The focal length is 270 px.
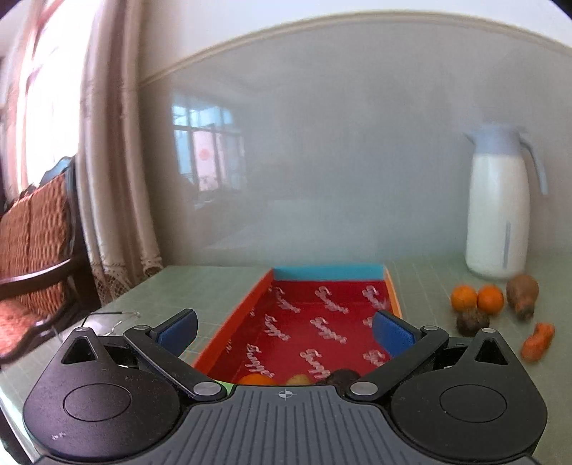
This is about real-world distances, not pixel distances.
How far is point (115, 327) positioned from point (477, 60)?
2.827ft

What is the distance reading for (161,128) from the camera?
616 millimetres

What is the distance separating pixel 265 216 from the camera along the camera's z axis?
594 mm

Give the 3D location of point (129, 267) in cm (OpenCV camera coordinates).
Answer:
(-42.2, 5.5, 63.6)

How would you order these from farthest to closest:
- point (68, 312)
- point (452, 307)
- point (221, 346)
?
point (68, 312)
point (452, 307)
point (221, 346)

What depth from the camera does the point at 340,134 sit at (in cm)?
50.0

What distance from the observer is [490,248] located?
0.355 meters

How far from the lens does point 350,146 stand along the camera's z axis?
0.501 metres

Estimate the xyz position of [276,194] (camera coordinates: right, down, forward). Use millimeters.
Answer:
(-20, -115, 574)

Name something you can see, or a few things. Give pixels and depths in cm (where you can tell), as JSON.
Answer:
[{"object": "small tan fruit", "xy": [298, 379]}, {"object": "chair", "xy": [32, 243]}, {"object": "red-lined box", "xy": [322, 314], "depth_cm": 36.0}, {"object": "dark fruit", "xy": [339, 376], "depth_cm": 19.9}]

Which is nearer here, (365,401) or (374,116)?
(365,401)

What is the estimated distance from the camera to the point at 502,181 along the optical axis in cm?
32.0

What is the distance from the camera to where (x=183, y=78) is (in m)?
0.561

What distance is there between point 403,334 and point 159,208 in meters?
0.718

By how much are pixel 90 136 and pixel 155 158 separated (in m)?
0.204

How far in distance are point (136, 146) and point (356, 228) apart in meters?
0.579

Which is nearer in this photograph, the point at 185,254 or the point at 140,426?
the point at 140,426

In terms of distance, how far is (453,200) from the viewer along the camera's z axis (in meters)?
0.461
